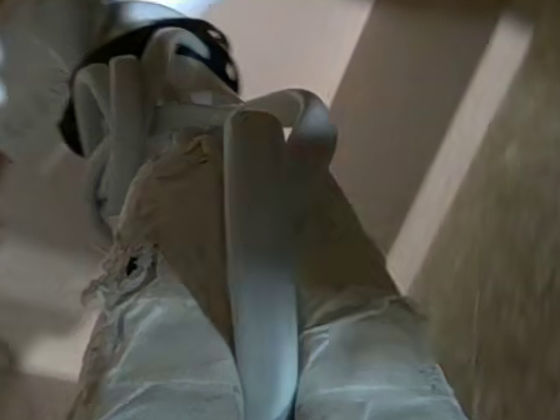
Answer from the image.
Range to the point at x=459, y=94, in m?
The point at x=459, y=94 sits about 0.369m away.

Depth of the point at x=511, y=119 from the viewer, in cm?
Roughly 51.9cm from the viewpoint.

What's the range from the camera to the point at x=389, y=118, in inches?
Its depth is about 16.3in.

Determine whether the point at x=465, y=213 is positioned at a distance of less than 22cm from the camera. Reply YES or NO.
NO

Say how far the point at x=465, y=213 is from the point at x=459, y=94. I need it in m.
I get 0.178m.

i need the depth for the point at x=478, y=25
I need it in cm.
37.2cm or so.

